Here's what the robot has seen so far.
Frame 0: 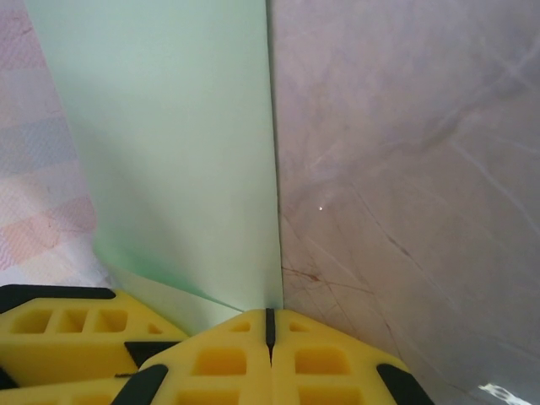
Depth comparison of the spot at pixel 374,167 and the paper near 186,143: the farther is the paper near 186,143.
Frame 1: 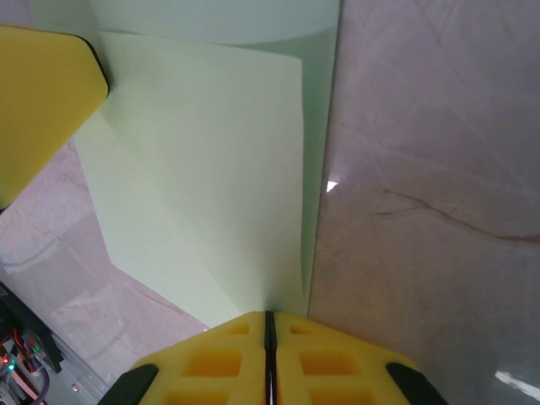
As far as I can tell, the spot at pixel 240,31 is 6.0 cm from the camera.
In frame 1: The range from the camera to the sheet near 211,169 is 8.1 cm.
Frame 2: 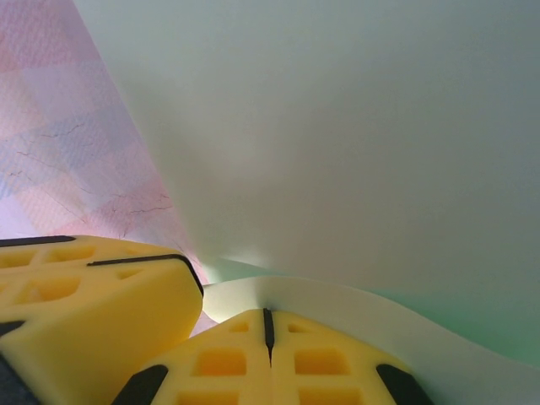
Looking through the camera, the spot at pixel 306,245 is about 7.0 cm away.
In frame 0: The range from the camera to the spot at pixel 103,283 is 17.1 cm.
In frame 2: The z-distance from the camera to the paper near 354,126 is 5.1 cm.
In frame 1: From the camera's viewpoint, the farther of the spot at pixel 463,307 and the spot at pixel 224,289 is the spot at pixel 224,289.
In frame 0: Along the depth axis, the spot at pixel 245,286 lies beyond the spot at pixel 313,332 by 2.2 cm.
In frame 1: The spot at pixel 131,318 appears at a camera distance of 16.4 cm.
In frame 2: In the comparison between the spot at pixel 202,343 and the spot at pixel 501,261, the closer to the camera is the spot at pixel 501,261.
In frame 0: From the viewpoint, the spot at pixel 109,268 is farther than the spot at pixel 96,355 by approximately 4.0 cm.
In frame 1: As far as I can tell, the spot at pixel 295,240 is 7.5 cm from the camera.
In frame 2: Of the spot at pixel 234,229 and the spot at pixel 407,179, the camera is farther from the spot at pixel 234,229.
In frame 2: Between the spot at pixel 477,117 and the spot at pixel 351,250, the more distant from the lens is the spot at pixel 351,250.
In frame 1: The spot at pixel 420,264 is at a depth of 6.0 cm.
